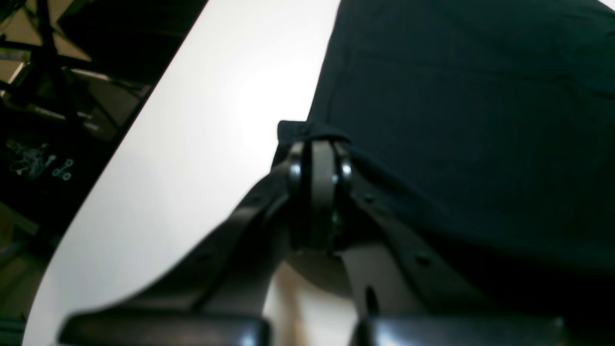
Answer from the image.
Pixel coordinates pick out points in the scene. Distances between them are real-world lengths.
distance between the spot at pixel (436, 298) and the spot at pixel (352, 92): 25.3 centimeters
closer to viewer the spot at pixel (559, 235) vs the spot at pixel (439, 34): the spot at pixel (559, 235)
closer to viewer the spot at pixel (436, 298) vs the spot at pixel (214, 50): the spot at pixel (436, 298)
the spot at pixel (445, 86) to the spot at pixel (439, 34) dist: 7.9 centimeters
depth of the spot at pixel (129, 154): 27.5 centimeters
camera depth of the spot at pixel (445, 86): 26.8 centimeters
